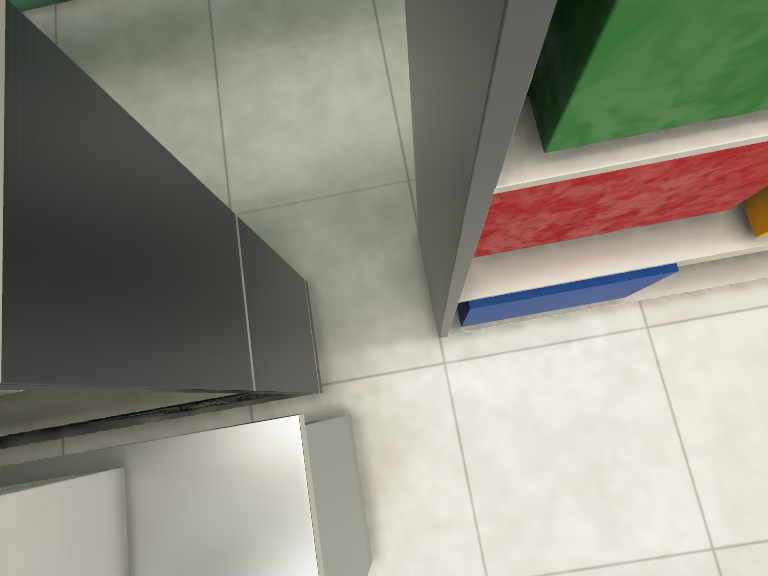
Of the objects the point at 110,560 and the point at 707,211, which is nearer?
the point at 110,560

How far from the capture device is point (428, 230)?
41.17 inches

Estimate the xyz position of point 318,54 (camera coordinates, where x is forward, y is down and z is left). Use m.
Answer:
(1.725, -0.826, 0.232)

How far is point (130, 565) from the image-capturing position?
2.186ft

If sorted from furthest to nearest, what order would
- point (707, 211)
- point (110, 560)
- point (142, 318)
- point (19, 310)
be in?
point (707, 211), point (110, 560), point (142, 318), point (19, 310)

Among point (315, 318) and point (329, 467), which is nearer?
point (329, 467)

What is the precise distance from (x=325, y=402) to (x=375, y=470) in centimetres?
24.4

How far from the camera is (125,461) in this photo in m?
0.697

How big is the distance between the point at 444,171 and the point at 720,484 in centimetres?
131.6

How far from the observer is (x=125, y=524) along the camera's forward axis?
67.6cm

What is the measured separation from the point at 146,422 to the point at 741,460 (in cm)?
168.3

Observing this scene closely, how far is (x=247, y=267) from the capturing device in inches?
38.60

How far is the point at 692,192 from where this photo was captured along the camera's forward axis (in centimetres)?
75.5

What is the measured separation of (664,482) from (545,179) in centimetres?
127.4

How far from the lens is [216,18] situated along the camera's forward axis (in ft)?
5.894

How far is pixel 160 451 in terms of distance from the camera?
27.41 inches

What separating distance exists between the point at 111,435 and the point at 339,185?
41.54 inches

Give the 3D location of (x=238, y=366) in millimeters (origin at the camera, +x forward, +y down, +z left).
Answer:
(834, 134, 249)

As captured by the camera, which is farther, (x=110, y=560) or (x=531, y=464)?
(x=531, y=464)

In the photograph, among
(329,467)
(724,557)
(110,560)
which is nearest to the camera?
(110,560)

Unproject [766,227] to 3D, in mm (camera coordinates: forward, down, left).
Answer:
(845, -105, -663)

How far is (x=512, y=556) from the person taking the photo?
1327 millimetres

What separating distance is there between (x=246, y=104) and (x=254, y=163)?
0.230m
